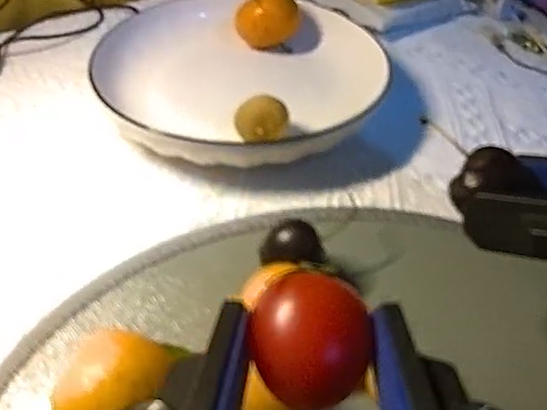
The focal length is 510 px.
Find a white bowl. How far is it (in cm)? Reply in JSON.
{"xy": [169, 73], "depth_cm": 30.9}
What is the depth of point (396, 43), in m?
0.38
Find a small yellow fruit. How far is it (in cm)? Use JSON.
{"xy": [118, 367], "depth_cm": 13.0}
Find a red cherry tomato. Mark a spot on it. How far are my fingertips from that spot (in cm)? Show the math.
Where the fingertips would meet: pixel (306, 327), depth ≈ 13.1 cm
Red cherry tomato: pixel (309, 325), depth ≈ 10.9 cm
Ahead = object depth − fingertip depth = 10.9 − 13.1 = -2.2 cm
Right of the fingertips ≈ 0.1 cm
Down from the fingertips ≈ -0.6 cm
Straight-line distance = √(ahead² + right² + down²) = √((-2.2)² + 0.1² + (-0.6)²) = 2.3 cm
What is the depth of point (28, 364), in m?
0.17
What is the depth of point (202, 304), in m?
0.20
